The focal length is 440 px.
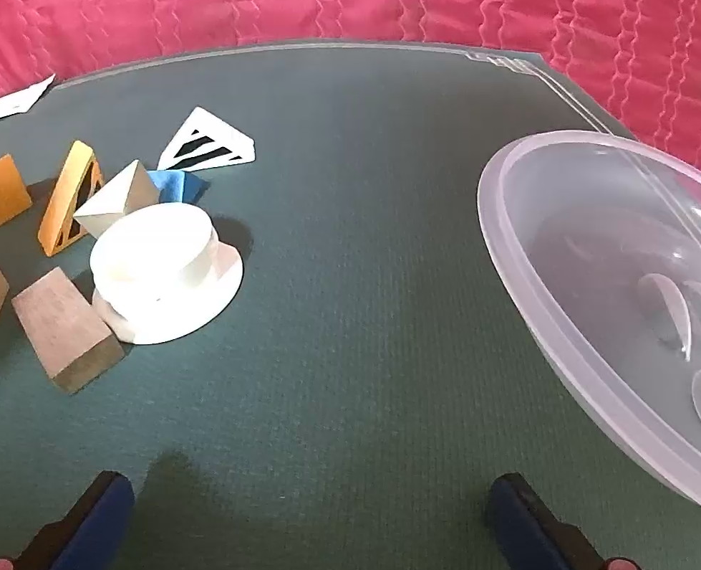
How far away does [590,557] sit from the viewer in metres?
0.06

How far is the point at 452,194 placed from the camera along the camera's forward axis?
22.4 centimetres

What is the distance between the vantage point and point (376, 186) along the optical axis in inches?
8.93

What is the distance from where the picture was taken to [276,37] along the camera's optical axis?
483 mm

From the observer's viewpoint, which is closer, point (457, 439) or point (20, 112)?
point (457, 439)

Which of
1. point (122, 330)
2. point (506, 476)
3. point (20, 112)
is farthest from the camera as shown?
point (20, 112)

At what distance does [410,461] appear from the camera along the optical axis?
121 mm

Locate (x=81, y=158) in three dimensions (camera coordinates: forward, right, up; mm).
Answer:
(187, -132, 68)

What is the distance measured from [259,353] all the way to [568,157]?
0.612 feet

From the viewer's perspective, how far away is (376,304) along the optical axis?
166mm

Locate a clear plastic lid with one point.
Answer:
(666, 323)

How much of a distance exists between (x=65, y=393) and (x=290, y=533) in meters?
0.10

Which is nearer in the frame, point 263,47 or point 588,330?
point 588,330

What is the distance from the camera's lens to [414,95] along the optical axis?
1.113 ft

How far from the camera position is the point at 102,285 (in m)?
0.15

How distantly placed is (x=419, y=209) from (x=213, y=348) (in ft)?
0.39

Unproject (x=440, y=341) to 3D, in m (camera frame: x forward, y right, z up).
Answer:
(0.154, 0.032, -0.019)

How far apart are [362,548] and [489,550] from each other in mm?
36
